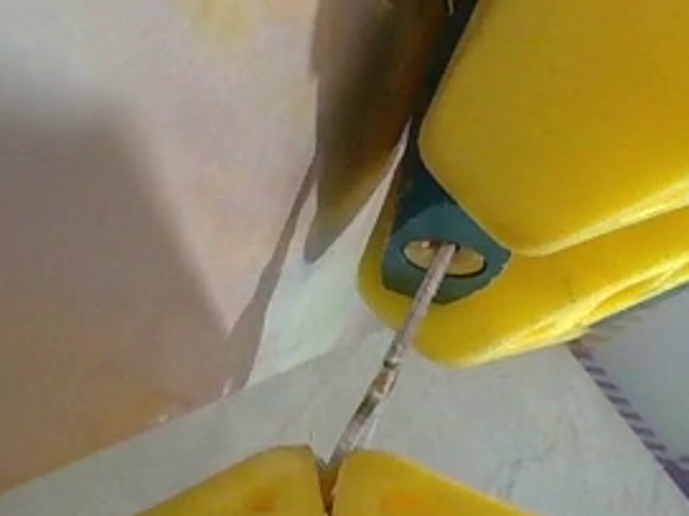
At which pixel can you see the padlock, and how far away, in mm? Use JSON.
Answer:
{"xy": [428, 232], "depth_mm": 98}

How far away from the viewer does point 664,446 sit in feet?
2.228

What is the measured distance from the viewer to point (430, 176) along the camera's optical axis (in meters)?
0.095

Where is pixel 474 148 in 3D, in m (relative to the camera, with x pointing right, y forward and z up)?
(0.011, 0.088, 0.010)

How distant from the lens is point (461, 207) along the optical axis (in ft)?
0.305

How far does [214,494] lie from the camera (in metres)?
0.083

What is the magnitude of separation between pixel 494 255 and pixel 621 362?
0.605 m

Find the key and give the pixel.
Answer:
(385, 377)

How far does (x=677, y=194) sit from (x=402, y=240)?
2.7 cm

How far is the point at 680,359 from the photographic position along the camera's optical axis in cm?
66.3

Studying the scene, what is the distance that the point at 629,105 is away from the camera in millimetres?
83

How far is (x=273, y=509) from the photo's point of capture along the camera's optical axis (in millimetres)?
83

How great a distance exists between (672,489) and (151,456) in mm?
407

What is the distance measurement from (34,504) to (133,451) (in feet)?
0.132

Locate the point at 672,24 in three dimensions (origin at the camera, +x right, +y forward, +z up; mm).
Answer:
(27, 81, 19)

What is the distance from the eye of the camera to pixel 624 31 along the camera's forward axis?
83 mm
